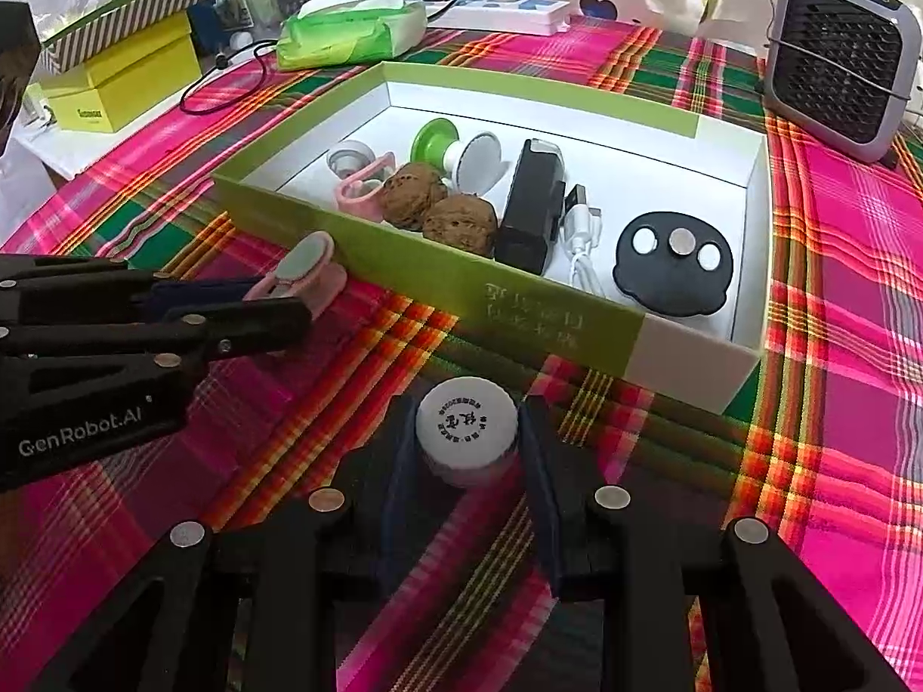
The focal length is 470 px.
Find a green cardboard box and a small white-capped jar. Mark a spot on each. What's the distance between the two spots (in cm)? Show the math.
Green cardboard box: pixel (428, 270), depth ~ 16.3 cm
Small white-capped jar: pixel (467, 429), depth ~ 11.6 cm
Gap across the image ~ 4.5 cm
Depth gap = 16.3 - 11.6 = 4.7 cm
Straight-line distance = sqrt(gap across the image**2 + depth gap**2) = sqrt(4.5**2 + 4.7**2) = 6.5 cm
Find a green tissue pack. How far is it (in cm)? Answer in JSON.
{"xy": [353, 29], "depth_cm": 37.6}
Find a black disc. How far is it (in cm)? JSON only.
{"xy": [675, 263], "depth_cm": 16.0}
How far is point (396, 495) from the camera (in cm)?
8.6
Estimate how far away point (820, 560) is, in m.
0.10
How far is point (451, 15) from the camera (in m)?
0.45
